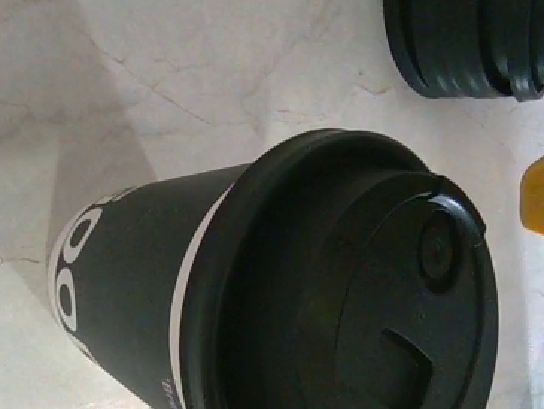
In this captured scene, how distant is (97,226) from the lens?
0.563 feet

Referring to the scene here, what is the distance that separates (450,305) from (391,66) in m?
0.21

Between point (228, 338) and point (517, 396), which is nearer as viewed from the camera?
point (228, 338)

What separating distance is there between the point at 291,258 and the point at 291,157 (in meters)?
0.02

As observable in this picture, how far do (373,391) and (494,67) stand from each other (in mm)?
228

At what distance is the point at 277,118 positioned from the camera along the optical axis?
0.26 meters

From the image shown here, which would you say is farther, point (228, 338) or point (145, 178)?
point (145, 178)

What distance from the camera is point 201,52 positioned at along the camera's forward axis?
23.4 cm

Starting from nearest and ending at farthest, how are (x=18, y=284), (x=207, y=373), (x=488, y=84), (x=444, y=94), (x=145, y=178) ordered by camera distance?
(x=207, y=373), (x=18, y=284), (x=145, y=178), (x=488, y=84), (x=444, y=94)

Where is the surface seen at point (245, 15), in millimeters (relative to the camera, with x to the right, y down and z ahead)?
(-11, -76, 248)

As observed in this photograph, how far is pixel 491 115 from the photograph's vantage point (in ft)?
1.28

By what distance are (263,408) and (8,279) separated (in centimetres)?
11.9

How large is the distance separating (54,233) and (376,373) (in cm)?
12.8

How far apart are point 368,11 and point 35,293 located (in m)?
0.21

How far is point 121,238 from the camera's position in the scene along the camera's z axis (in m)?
0.15

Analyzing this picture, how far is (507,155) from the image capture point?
0.41 metres

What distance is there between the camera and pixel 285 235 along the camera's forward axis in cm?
10.8

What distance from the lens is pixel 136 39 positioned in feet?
0.70

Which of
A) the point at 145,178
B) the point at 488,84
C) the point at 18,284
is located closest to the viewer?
the point at 18,284

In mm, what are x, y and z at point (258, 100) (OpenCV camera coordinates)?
(-6, -43, 254)

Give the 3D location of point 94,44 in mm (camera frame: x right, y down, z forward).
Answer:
(-61, -55, 203)

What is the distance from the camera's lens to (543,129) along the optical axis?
44.1 cm
